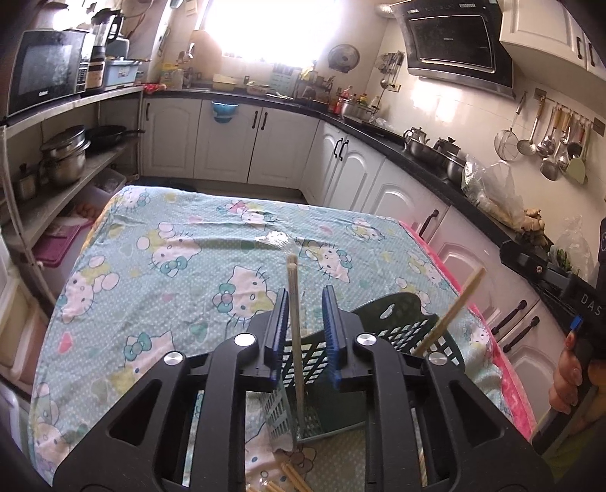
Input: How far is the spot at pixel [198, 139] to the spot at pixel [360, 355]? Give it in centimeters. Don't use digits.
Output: One hundred sixty-six centimetres.
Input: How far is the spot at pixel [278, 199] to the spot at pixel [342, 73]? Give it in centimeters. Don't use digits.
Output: One hundred thirty-five centimetres.
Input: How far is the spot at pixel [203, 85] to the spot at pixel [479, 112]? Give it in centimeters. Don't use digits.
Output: One hundred ninety-four centimetres.
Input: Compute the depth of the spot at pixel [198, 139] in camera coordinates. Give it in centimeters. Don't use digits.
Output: One hundred thirty-seven centimetres.
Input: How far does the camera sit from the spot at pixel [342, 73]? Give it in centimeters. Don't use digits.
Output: One hundred seventy-three centimetres.
